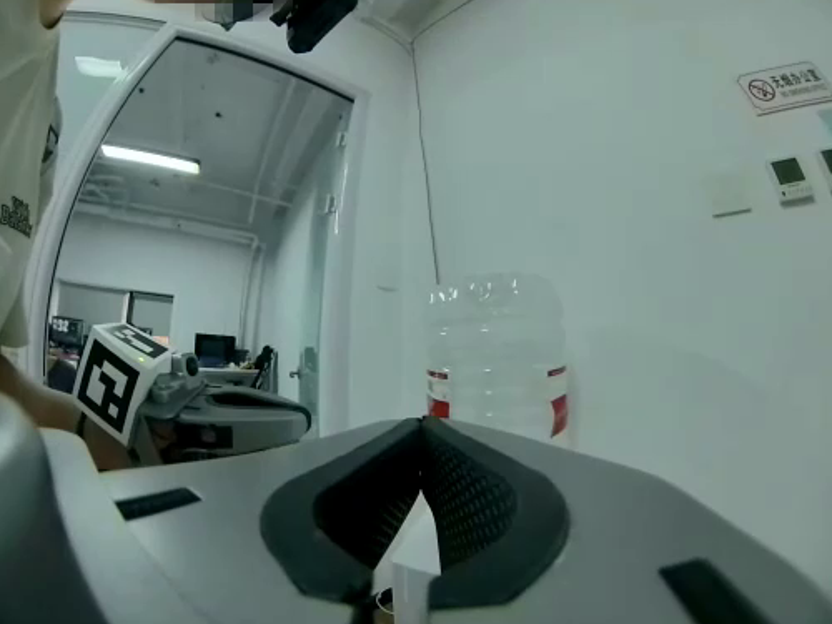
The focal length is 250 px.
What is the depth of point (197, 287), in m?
3.069
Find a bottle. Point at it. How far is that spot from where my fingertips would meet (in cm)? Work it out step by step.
Where the fingertips would meet: at (404, 413), depth ~ 10.7 cm
Bottle: at (498, 355), depth ~ 33.5 cm
Forward = object depth - fingertip depth = 33.5 - 10.7 = 22.8 cm
Right of the fingertips ~ 11.6 cm
Down from the fingertips ~ 3.1 cm
Straight-line distance = sqrt(forward**2 + right**2 + down**2) = sqrt(22.8**2 + 11.6**2 + 3.1**2) = 25.8 cm
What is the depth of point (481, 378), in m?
0.337
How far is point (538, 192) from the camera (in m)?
0.599
